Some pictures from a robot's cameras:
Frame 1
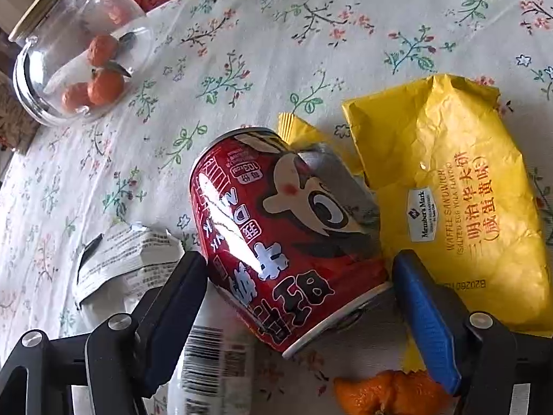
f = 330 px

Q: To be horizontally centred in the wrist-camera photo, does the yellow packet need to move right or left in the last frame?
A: left
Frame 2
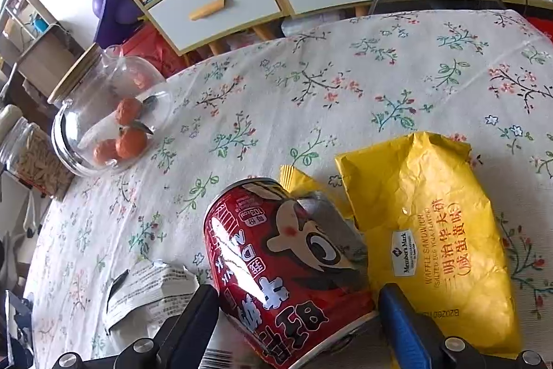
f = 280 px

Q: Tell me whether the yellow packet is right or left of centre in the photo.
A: right
